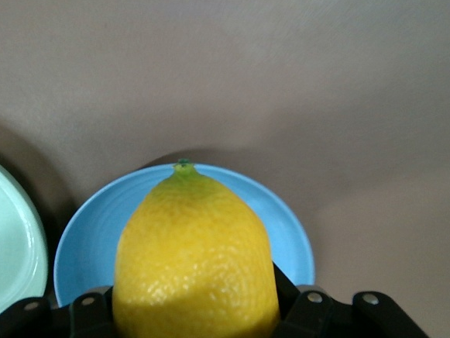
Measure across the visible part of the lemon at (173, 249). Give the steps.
Physical size ~ 5.9 cm
Endpoints: (117, 249), (269, 249)
Size in pixels = 269 - 117 = 152 px
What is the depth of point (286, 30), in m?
0.212
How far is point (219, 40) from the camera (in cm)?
21.1
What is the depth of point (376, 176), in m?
0.244
